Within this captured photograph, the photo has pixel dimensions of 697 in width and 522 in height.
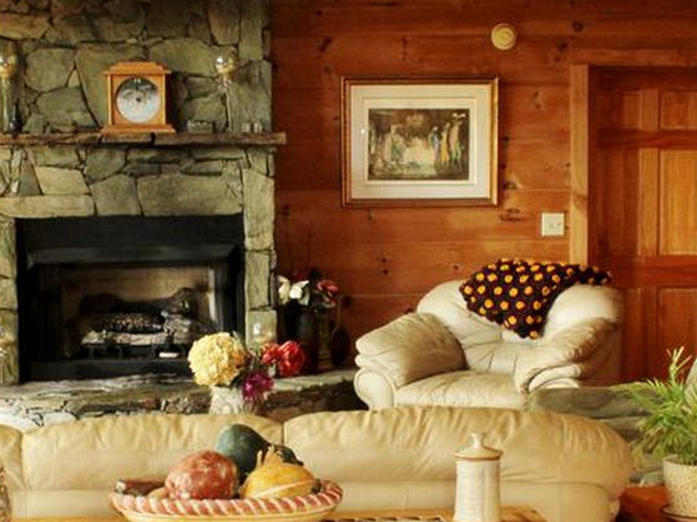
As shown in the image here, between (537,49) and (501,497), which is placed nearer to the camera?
(501,497)

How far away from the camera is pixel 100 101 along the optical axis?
25.9ft

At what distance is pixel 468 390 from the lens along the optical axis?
6.87 m

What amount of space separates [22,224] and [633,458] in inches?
205

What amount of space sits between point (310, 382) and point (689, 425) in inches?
171

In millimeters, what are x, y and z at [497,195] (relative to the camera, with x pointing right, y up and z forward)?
(818, 357, 8518)

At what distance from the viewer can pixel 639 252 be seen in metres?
8.77

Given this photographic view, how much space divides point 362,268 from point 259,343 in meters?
0.86

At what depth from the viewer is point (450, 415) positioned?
124 inches

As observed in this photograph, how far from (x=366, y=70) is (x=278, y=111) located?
0.53m

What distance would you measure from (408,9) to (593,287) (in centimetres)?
205

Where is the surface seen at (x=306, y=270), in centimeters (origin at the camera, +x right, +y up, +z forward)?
(-23, -5, 843)

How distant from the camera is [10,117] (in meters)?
7.82

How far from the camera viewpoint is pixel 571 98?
852 centimetres

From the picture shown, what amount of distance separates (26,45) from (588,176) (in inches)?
122

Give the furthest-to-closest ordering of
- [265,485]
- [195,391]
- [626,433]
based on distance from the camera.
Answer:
[195,391] → [626,433] → [265,485]

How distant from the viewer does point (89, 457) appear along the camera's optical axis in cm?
307

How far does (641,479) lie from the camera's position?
467cm

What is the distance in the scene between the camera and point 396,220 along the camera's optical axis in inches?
334

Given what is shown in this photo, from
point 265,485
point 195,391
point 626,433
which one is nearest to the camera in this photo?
point 265,485

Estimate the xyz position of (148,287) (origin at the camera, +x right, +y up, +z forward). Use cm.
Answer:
(-109, -14, 829)

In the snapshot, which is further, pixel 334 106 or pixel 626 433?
pixel 334 106
